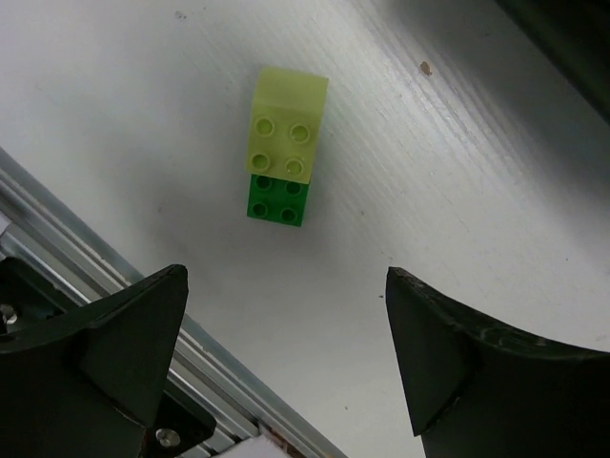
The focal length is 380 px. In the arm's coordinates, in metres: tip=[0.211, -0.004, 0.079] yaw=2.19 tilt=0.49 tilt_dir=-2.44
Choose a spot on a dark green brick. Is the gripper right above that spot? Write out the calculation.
Dark green brick: at (277, 198)
Where the gripper would land: (294, 219)
Offset right in the picture ≈ -0.009 m
Offset up in the picture ≈ 0.011 m
Picture right, in the arm's axes = (cos(yaw), sin(yaw)) = (cos(2.19), sin(2.19)) = (-0.580, 0.814)
Picture up, in the arm's axes = (-sin(yaw), cos(yaw)) = (-0.814, -0.580)
Move = offset right * picture right + offset up * picture up = -0.009 * (-0.580, 0.814) + 0.011 * (-0.814, -0.580) = (-0.004, -0.014) m
Goal = tip + move = (0.211, -0.004) + (-0.004, -0.014) = (0.207, -0.018) m
Distance to move = sqrt((-0.004)^2 + (-0.014)^2) = 0.015 m
Lined up (within 0.02 m)? 0.015 < 0.02, so yes
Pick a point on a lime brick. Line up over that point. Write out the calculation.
Lime brick: at (286, 123)
Where the gripper would land: (294, 219)
Offset right in the picture ≈ -0.002 m
Offset up in the picture ≈ 0.053 m
Picture right, in the arm's axes = (cos(yaw), sin(yaw)) = (cos(2.19), sin(2.19)) = (-0.580, 0.814)
Picture up, in the arm's axes = (-sin(yaw), cos(yaw)) = (-0.814, -0.580)
Move = offset right * picture right + offset up * picture up = -0.002 * (-0.580, 0.814) + 0.053 * (-0.814, -0.580) = (-0.042, -0.032) m
Goal = tip + move = (0.211, -0.004) + (-0.042, -0.032) = (0.169, -0.036) m
Distance to move = sqrt((-0.042)^2 + (-0.032)^2) = 0.053 m
Lined up before the move (within 0.02 m)? 0.053 >= 0.02, so no
